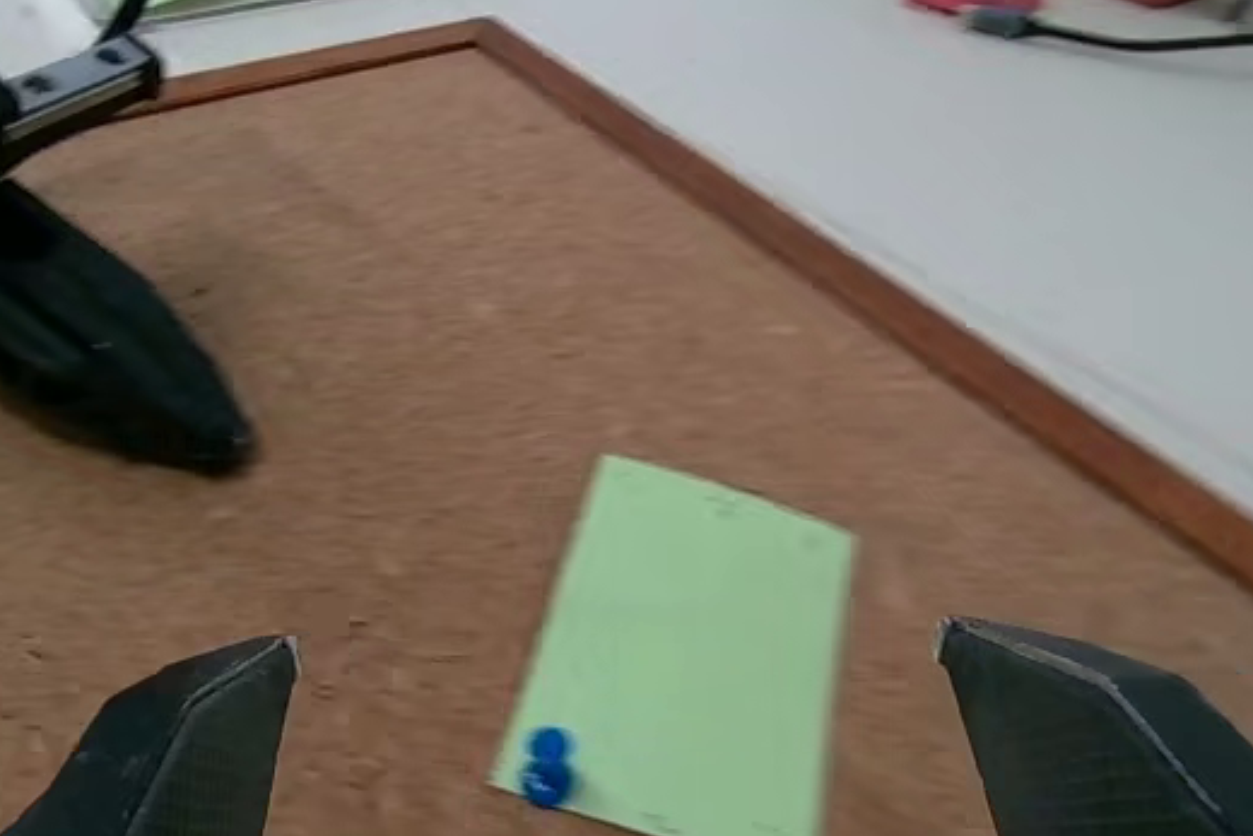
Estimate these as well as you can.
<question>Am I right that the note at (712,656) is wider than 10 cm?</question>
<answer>No.</answer>
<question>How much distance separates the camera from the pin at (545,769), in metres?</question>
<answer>About 0.143 m.</answer>
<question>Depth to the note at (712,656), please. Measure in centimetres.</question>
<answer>About 16.4 cm.</answer>
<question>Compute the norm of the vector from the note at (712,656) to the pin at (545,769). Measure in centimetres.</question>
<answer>About 3.9 cm.</answer>
